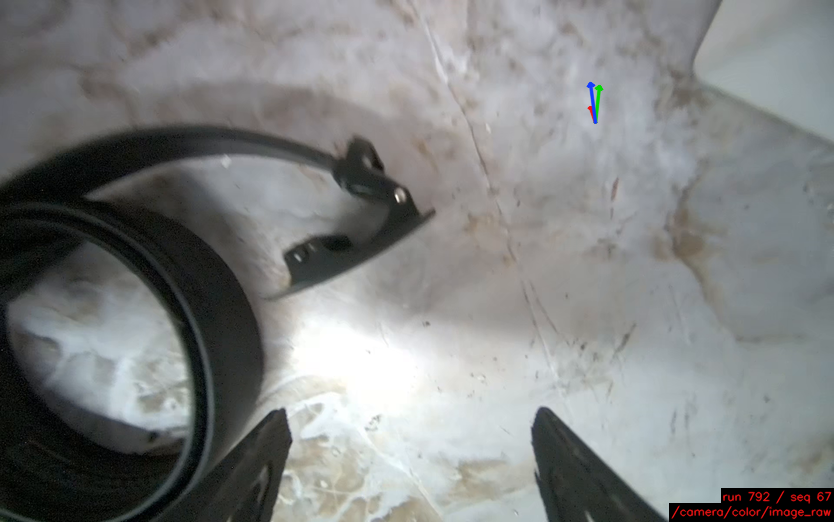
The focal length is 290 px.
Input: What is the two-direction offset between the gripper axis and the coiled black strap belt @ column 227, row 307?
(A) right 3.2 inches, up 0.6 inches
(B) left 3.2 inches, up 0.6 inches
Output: B
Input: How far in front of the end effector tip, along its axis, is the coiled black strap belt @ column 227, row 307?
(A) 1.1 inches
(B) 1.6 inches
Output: B
